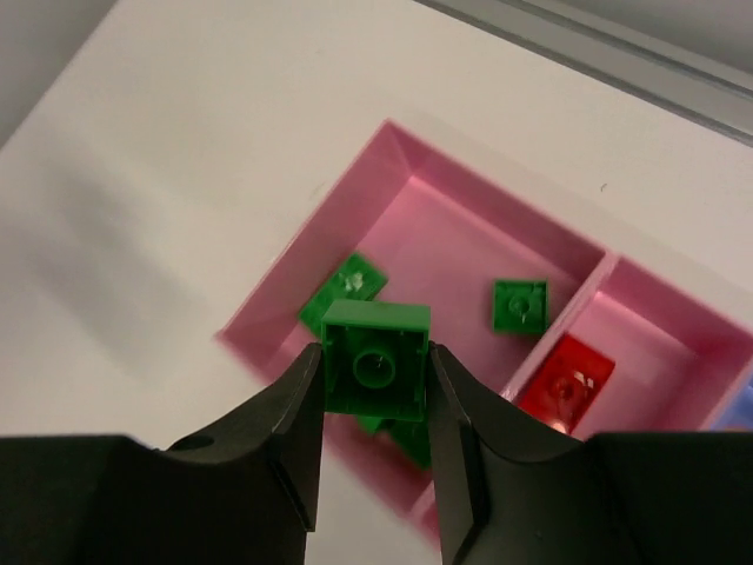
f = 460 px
If the camera image is displayed rotated a half-turn, which side, right or left, would the small green brick at pixel (521, 303) be on relative to the green lego brick at pixel (374, 341)?
Left
Would pushing the small green brick at pixel (521, 303) to the right, as seen from the camera, move it toward the green lego brick at pixel (374, 341)?
No
